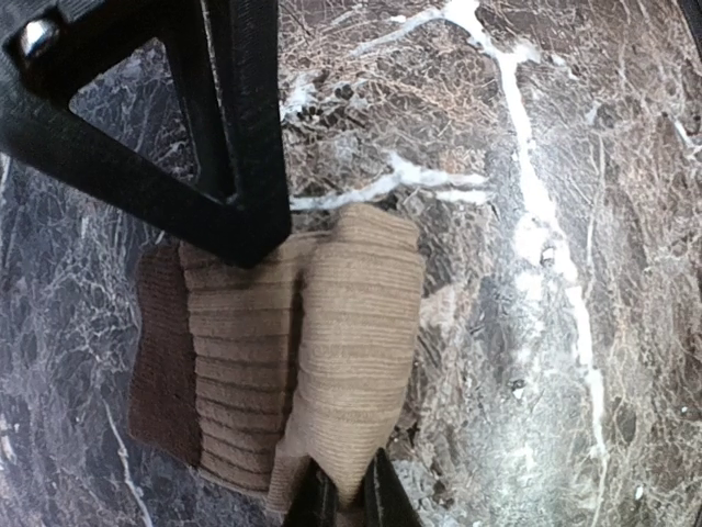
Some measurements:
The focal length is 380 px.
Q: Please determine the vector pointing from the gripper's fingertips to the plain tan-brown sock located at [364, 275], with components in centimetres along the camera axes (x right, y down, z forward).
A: (0.3, -5.0, -1.1)
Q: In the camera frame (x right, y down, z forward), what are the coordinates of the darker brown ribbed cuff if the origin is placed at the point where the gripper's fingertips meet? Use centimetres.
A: (-6.2, -1.0, 2.0)
